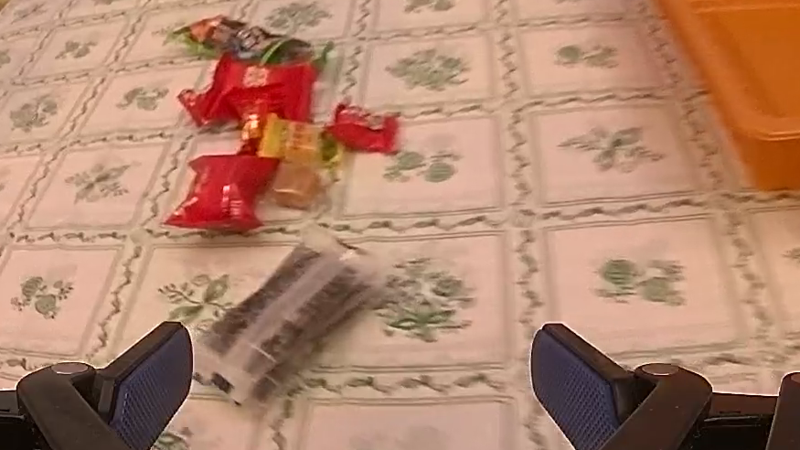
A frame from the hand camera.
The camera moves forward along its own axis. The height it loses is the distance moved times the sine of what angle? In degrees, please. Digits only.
47
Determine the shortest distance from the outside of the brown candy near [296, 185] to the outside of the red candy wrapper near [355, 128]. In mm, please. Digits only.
24
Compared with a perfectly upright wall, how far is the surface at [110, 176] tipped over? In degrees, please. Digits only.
90
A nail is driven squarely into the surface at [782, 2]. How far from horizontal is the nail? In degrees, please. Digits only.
89
